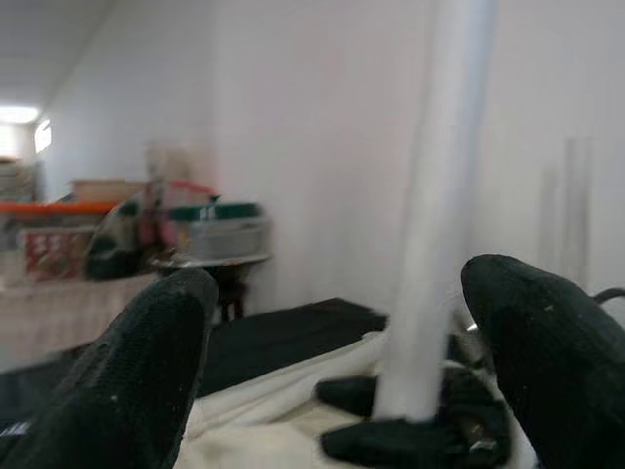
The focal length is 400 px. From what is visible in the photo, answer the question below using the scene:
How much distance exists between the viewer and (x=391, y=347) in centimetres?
25.2

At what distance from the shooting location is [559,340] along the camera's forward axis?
0.219 feet

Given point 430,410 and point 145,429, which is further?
point 430,410

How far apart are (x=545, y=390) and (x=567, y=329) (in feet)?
0.04

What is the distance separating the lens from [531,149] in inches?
31.05

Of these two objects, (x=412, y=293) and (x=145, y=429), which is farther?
(x=412, y=293)

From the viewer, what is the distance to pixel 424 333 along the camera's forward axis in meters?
0.24

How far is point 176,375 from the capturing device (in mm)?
75

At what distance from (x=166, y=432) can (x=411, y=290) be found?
191 millimetres

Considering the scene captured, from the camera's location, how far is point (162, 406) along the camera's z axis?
7.0cm

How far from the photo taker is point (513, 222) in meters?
0.80

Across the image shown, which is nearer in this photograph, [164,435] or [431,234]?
[164,435]

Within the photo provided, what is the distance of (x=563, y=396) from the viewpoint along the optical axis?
6.6 cm

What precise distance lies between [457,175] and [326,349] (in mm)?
654

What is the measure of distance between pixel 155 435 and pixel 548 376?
7.0 centimetres

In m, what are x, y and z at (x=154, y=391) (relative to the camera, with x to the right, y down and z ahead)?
(-0.027, 0.027, 0.068)

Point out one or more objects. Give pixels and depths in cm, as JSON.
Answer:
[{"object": "upright leg", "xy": [435, 225], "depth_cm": 23.3}]

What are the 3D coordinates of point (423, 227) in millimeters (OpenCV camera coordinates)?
(67, -6, 237)
